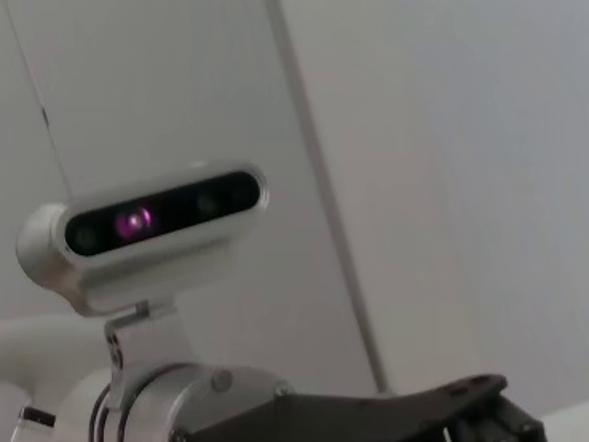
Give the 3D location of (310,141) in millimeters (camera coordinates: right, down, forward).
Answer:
(22, -113, 1390)

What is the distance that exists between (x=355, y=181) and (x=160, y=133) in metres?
0.288

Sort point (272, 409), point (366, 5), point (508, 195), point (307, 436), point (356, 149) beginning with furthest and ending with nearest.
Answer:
point (356, 149) → point (366, 5) → point (508, 195) → point (272, 409) → point (307, 436)

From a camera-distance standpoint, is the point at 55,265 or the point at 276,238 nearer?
the point at 55,265

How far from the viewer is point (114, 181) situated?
1.363 meters

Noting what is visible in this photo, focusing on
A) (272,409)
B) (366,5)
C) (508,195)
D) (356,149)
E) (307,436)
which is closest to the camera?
(307,436)

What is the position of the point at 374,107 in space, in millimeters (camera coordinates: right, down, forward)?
(92, -131, 1140)

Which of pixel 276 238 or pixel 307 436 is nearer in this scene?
pixel 307 436

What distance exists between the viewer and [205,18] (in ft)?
4.444

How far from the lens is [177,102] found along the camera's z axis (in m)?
1.363

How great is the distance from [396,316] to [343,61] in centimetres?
35.3

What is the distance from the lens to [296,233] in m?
1.411

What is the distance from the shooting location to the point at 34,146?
1341mm

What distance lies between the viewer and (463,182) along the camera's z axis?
96.3cm

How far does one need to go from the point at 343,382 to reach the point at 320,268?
0.596 feet

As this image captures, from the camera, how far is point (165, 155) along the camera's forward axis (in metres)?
1.369

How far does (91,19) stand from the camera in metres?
1.333

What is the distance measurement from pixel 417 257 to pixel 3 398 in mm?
646

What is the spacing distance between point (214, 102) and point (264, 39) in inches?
4.39

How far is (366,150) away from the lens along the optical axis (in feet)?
3.966

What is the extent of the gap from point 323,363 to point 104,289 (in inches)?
44.45

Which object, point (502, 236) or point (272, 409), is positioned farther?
point (502, 236)

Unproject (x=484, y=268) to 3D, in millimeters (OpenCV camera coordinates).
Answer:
(189, 48, 980)
